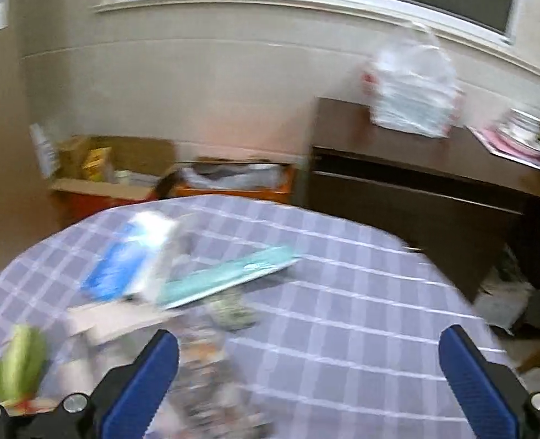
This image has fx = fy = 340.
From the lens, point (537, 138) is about 34.1in away.
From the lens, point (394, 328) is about 10.8in away.
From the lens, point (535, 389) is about 32.6in away.
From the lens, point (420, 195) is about 28.0in away.
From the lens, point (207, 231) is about 14.4in away.
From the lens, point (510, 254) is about 42.1in away.
